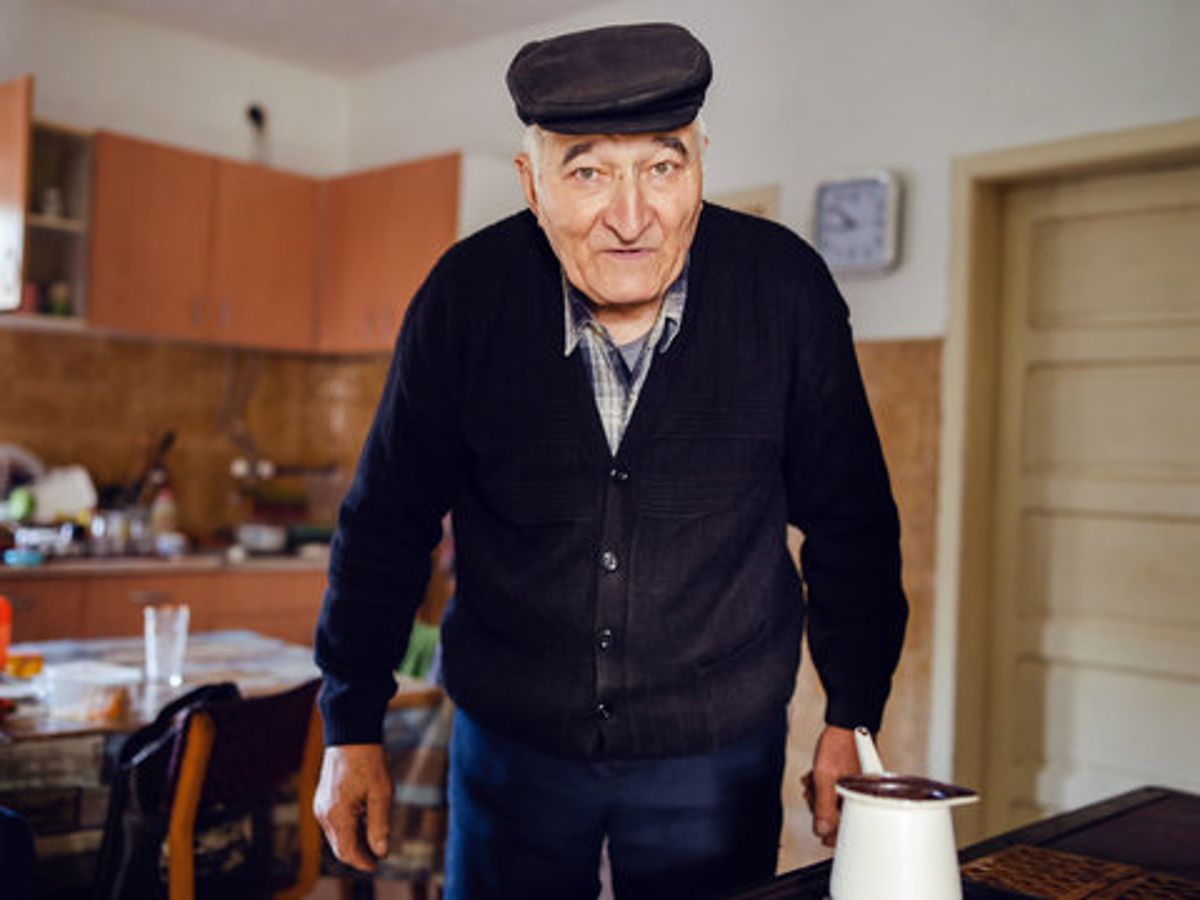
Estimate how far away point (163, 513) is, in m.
4.66
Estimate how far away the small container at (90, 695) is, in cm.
217.8
